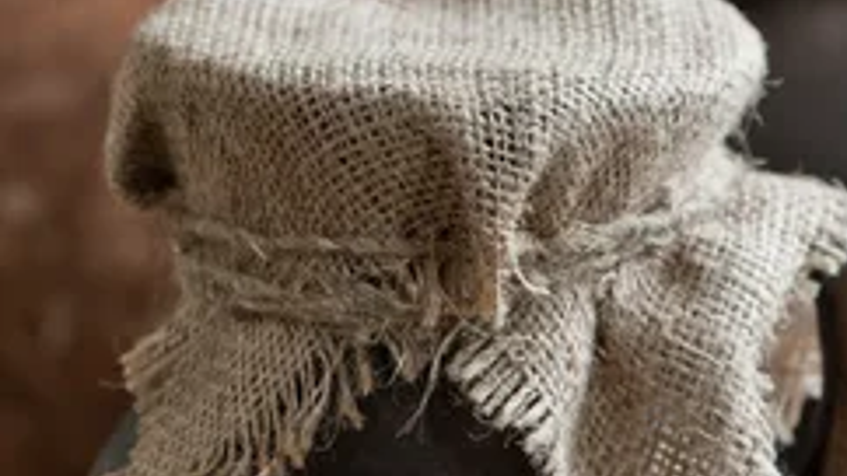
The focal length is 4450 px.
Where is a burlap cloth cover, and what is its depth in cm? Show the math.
Position in the image: (477, 253)
Endpoints: (113, 106), (771, 386)
Size in the image = √((771 - 113)² + (386 - 106)²) = 715 px
Real size ≈ 12.4 cm
Distance from the camera = focal length × real size / size in the image = 4450 × 12.4 / 715 = 77.2 cm
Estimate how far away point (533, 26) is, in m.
0.790
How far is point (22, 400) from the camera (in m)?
1.152
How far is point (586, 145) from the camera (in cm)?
76.1
